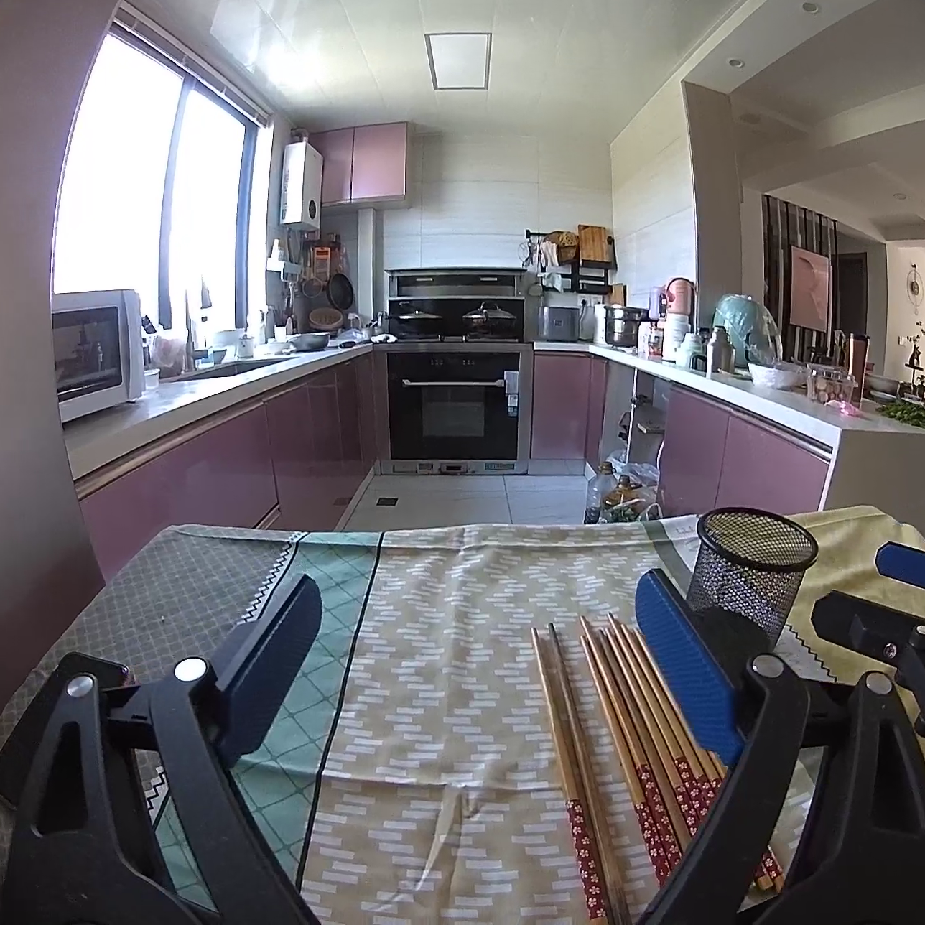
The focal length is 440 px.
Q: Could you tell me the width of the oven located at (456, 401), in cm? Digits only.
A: 82.7
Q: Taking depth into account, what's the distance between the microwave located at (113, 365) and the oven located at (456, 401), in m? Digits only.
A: 1.968
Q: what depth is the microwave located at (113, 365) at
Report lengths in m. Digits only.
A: 0.660
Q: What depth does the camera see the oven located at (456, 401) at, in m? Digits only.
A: 2.522
